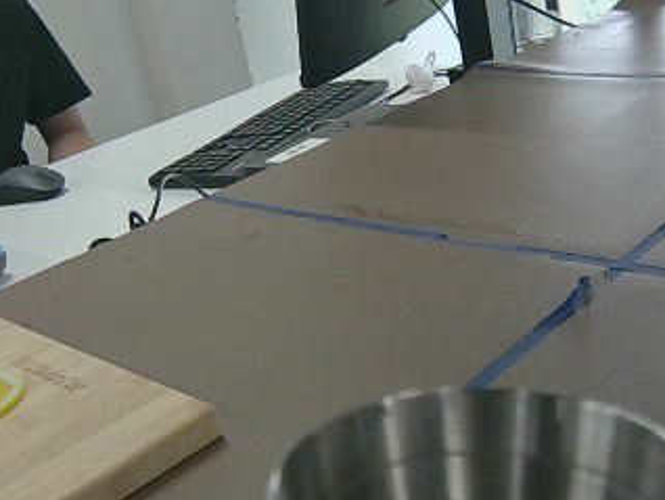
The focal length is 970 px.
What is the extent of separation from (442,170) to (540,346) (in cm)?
32.0

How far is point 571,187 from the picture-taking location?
2.308 ft

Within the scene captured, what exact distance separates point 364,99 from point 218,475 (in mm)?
1056

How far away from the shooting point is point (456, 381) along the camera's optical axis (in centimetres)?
48.1

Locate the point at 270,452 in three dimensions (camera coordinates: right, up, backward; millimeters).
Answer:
(-29, -95, -454)

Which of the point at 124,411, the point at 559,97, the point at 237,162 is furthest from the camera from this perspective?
the point at 237,162

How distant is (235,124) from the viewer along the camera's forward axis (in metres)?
1.498

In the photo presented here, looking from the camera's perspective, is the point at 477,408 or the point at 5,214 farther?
the point at 5,214

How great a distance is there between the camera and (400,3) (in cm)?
119.3

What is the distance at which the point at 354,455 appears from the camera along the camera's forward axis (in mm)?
119

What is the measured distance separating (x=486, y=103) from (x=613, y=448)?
876 millimetres

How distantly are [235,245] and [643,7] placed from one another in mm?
803

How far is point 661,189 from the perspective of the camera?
0.666 metres

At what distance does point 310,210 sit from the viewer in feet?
2.519

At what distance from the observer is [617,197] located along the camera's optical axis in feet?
2.195

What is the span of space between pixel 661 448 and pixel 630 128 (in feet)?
2.434

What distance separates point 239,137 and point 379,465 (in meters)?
1.273

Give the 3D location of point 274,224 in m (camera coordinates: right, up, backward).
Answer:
(-0.044, 0.019, -0.752)

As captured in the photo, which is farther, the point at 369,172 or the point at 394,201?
the point at 369,172

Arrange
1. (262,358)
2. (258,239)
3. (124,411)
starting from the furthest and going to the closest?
(258,239) → (262,358) → (124,411)

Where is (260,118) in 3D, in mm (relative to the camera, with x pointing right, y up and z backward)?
(-106, 194, -1451)

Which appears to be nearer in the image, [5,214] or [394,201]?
[394,201]

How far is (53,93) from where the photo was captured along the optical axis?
186.1 cm
